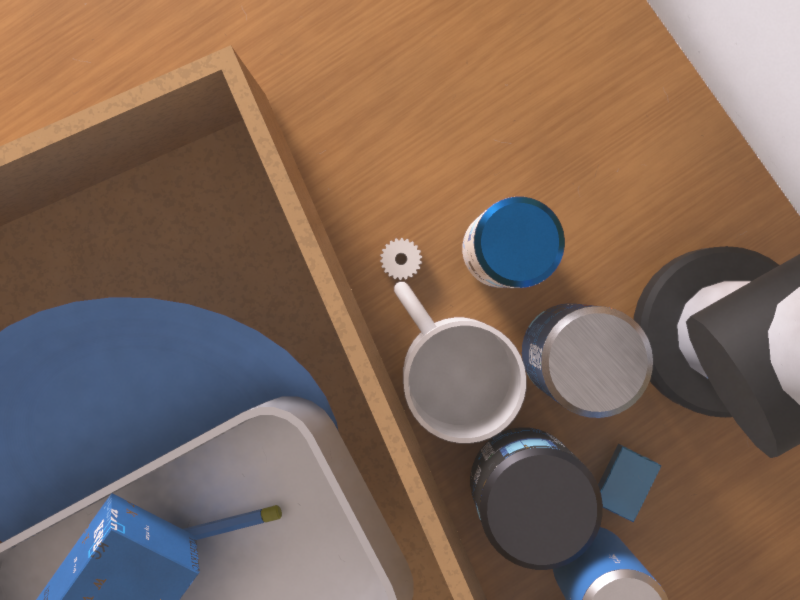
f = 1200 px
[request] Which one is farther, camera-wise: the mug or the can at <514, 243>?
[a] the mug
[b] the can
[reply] a
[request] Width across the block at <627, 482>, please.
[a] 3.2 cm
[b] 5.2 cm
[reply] a
